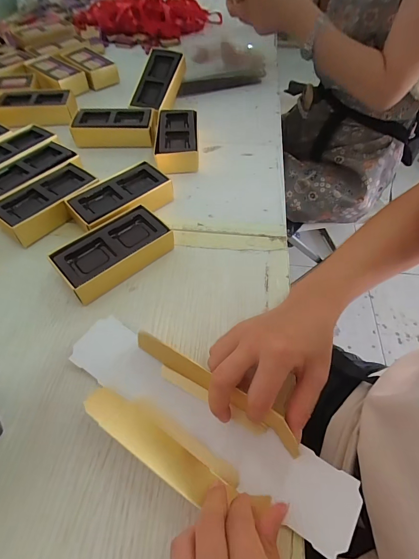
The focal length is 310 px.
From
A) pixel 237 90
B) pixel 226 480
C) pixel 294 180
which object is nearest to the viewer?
pixel 226 480

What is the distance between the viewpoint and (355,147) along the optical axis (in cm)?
70.2

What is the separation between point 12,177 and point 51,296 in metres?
0.177

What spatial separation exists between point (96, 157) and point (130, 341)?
12.24 inches

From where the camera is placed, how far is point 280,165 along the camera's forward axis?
0.440 metres

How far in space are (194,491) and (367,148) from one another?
2.472 feet

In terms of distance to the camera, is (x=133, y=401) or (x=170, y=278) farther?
(x=170, y=278)

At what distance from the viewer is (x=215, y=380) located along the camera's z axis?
216mm

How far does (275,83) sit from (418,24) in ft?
0.750

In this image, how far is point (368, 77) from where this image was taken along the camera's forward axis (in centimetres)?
55.8

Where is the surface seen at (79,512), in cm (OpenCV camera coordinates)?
(-9.0, 16.2, 21.3)

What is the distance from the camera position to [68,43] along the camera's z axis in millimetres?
635

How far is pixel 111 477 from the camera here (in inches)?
8.87

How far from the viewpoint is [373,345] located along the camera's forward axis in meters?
1.049

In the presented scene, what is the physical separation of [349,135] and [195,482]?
0.756 meters

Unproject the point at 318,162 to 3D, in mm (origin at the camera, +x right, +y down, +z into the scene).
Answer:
(261, -280, 744)

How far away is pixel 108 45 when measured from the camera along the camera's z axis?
27.84 inches

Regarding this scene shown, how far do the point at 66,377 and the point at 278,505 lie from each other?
19.4cm

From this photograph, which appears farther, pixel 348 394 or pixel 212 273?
pixel 348 394

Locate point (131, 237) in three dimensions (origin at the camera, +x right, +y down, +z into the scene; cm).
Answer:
(-8.4, -4.5, 33.5)

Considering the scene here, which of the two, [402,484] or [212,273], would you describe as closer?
[402,484]

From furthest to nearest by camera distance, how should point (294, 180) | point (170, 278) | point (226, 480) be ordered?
point (294, 180) > point (170, 278) > point (226, 480)

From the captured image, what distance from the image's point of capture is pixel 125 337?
0.284m
